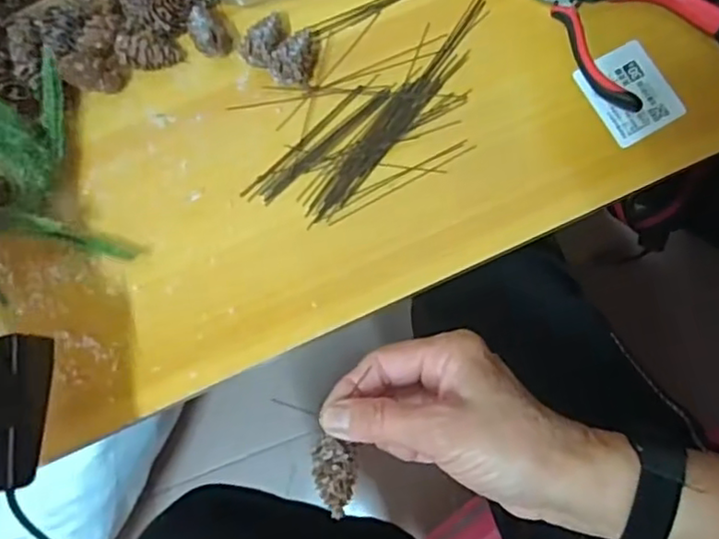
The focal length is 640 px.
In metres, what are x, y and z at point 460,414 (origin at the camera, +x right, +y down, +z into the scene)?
(0.047, 0.064, 0.290)

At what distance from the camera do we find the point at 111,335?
407 mm

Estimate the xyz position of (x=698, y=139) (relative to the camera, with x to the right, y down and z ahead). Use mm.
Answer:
(210, -81, 364)

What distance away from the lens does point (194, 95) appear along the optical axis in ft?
1.39

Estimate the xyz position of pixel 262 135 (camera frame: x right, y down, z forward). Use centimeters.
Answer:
(-5.9, -8.5, 41.2)

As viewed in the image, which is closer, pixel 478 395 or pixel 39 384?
pixel 478 395

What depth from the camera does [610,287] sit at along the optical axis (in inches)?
33.49

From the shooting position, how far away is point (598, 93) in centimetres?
37.7

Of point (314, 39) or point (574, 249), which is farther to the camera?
point (574, 249)

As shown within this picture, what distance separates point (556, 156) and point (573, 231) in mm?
502

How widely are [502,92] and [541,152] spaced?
46 mm

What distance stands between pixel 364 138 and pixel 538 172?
4.37 inches

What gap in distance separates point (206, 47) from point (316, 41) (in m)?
0.07

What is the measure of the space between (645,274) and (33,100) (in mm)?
731

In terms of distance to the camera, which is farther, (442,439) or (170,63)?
(170,63)

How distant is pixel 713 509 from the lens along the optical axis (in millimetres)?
273

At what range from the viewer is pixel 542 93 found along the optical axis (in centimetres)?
38.7

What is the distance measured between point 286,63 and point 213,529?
34.5cm

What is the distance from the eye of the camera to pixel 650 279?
83.6cm

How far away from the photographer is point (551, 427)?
0.945 feet

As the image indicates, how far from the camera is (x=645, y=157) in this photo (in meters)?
0.37

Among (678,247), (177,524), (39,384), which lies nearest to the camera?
(39,384)

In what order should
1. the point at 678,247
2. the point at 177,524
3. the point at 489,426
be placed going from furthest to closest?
the point at 678,247 → the point at 177,524 → the point at 489,426
